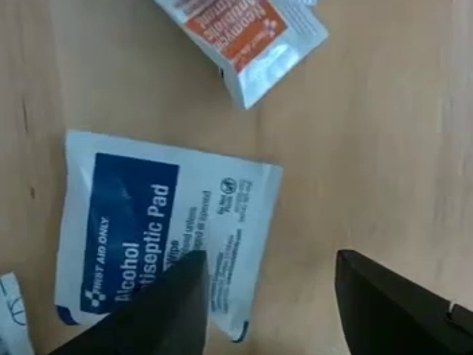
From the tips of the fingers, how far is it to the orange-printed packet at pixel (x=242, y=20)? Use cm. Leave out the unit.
5.9
